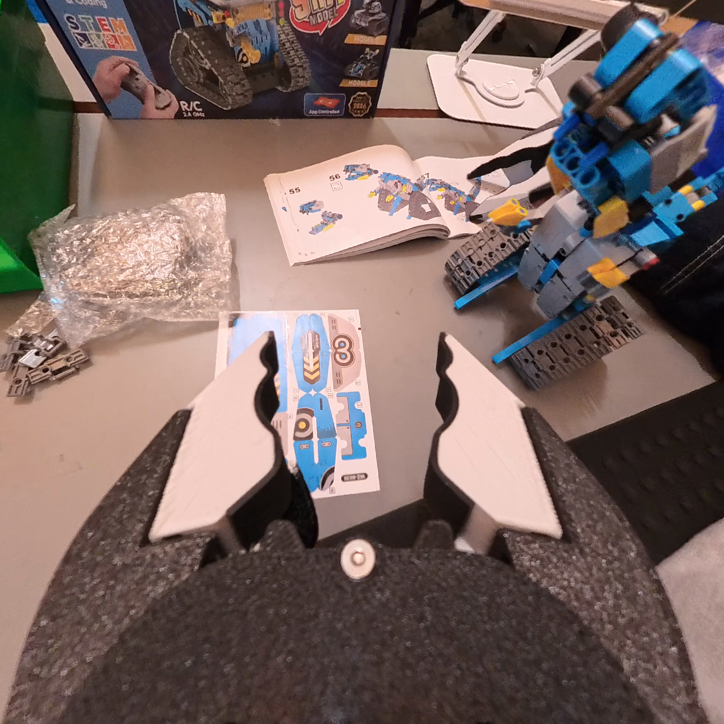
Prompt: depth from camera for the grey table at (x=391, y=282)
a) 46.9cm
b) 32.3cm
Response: b

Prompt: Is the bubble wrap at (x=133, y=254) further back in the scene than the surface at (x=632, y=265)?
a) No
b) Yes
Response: b

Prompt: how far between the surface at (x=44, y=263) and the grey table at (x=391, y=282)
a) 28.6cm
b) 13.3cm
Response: a

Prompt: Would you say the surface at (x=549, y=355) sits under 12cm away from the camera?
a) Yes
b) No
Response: b

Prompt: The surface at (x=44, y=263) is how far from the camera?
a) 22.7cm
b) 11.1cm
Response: a

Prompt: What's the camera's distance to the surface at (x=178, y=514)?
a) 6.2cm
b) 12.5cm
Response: a

